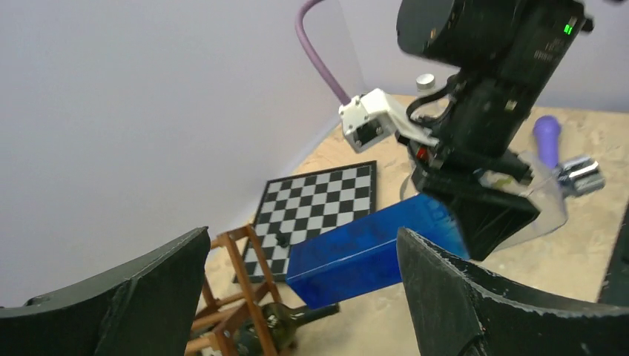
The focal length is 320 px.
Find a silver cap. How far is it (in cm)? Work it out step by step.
Pixel: (579, 176)
Edges: (573, 158), (586, 194)
Size in the image = √((586 − 573)² + (194 − 158)²) = 38 px
Actual size ≈ 3.3 cm
Distance from the camera = focal length × actual size / size in the image = 320 × 3.3 / 38 = 27.8 cm
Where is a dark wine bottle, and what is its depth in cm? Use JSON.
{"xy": [285, 318], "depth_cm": 50.2}
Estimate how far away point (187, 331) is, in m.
0.122
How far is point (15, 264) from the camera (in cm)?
56.8
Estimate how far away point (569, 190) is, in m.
0.278
